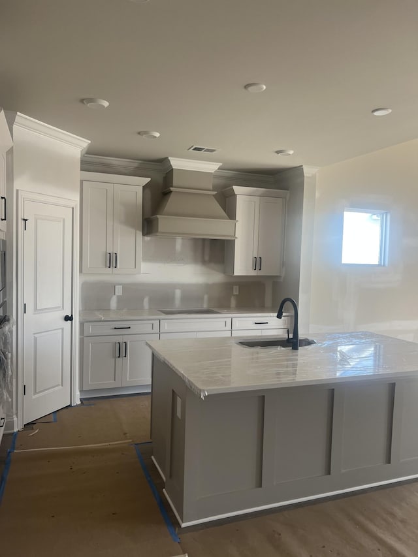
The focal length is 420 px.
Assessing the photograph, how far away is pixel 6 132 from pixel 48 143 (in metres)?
0.84

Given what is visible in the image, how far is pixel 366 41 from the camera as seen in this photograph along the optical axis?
2.11 metres

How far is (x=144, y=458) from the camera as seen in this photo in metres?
3.06

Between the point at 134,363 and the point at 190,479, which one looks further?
the point at 134,363

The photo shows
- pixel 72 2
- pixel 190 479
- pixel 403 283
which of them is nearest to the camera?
pixel 72 2

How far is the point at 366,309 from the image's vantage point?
18.8ft

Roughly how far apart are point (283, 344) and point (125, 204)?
2.43 meters

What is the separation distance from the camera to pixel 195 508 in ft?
7.48

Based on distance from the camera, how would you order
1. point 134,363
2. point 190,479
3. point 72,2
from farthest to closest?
point 134,363
point 190,479
point 72,2

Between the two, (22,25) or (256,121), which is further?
(256,121)

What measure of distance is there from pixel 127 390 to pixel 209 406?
245 centimetres

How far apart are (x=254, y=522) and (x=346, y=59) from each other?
2.62 meters

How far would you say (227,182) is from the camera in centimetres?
533

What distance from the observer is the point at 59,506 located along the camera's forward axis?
2.46 metres

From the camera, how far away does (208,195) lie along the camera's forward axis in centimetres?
483

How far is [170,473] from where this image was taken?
8.24 feet

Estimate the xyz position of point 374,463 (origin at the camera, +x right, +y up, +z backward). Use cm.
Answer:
(107, -120, -271)

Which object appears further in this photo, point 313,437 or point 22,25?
point 313,437

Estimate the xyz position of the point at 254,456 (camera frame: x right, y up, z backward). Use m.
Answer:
(0.26, -1.02, -2.39)

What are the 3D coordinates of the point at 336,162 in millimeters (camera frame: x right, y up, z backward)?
(1447, 1317, -4754)

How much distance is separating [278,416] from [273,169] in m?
3.46

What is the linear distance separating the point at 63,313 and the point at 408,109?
3342 mm

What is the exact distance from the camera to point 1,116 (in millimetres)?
2418
